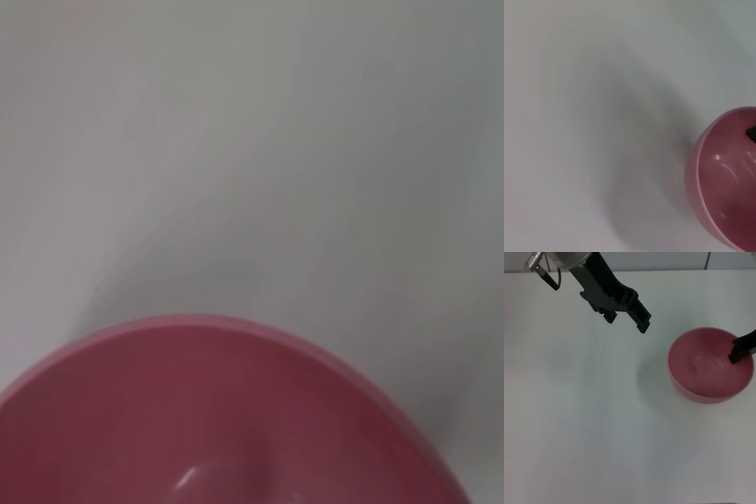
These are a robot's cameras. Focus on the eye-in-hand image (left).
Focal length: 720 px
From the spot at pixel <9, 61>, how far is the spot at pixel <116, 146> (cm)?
About 5.5 cm apart.
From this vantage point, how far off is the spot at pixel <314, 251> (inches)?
It's about 9.9 in away.
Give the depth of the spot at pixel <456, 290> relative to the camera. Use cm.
Roughly 24.4 cm from the viewpoint.
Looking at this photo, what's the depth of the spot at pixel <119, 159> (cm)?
It's roughly 26.6 cm from the lens.
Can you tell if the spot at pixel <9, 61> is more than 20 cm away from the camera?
yes
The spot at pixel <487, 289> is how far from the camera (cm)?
Somewhere near 24.3 cm.
